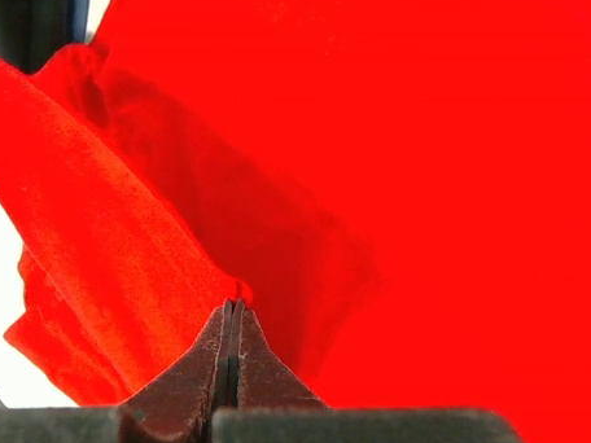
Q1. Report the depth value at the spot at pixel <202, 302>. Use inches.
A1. 7.6 inches

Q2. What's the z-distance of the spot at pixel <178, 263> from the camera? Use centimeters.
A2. 19.7 centimeters

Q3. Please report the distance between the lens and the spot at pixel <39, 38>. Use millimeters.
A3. 274 millimeters

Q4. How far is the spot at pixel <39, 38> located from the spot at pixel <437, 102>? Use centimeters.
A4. 21.9 centimeters

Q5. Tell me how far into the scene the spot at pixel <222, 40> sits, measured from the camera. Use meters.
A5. 0.233 meters

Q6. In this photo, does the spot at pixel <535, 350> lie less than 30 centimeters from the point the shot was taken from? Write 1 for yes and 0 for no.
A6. 1

